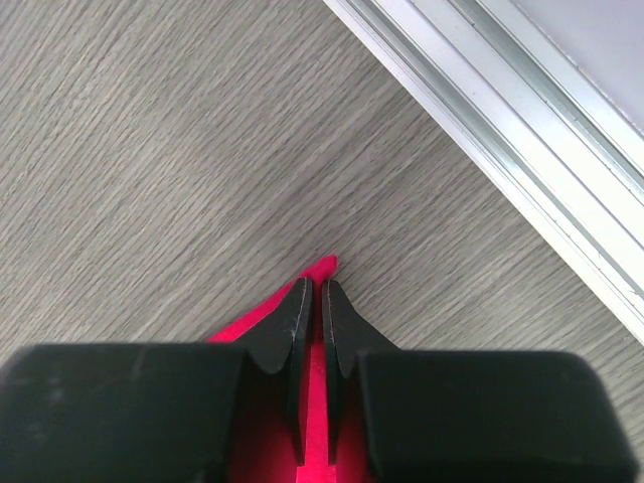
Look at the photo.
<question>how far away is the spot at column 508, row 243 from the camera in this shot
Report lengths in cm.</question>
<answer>I'd estimate 14.0 centimetres.</answer>
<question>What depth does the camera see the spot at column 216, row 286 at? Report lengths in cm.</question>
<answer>The spot at column 216, row 286 sits about 16.2 centimetres away.</answer>
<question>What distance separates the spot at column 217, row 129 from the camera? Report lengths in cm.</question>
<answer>Maybe 15.5 centimetres.</answer>
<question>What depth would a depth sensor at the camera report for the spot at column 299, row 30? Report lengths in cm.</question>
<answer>That's 14.5 centimetres.</answer>
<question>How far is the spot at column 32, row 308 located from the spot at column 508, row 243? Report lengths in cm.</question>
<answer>Straight line: 20.7 centimetres.</answer>
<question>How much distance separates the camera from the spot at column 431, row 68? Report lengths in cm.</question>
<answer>The camera is 14.1 centimetres from the spot at column 431, row 68.</answer>
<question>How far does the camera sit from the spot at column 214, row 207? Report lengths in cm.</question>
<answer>Close to 15.9 centimetres.</answer>
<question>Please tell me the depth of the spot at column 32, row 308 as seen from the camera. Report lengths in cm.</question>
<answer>The spot at column 32, row 308 sits about 18.1 centimetres away.</answer>
